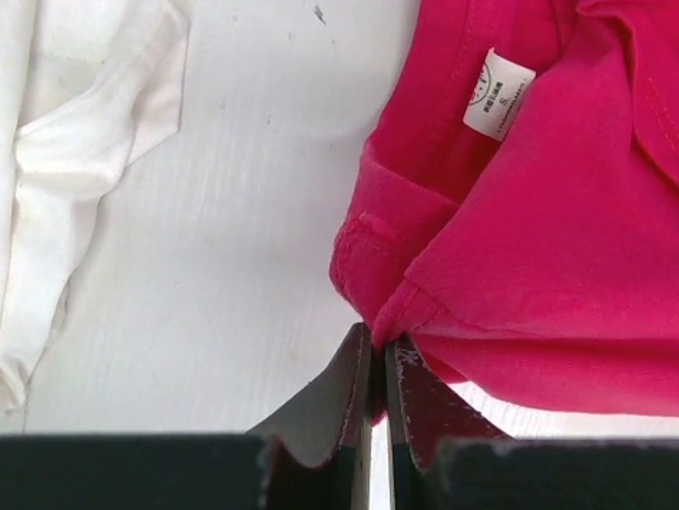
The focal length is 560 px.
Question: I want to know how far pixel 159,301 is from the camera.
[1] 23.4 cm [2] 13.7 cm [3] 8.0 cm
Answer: 1

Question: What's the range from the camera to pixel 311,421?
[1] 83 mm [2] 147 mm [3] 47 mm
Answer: 1

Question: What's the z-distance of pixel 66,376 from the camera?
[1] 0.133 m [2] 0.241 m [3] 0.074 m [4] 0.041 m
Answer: 2

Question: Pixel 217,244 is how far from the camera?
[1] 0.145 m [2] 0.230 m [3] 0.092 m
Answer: 2

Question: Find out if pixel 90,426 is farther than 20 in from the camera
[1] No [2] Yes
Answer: 1

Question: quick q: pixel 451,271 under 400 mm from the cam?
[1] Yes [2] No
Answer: 1

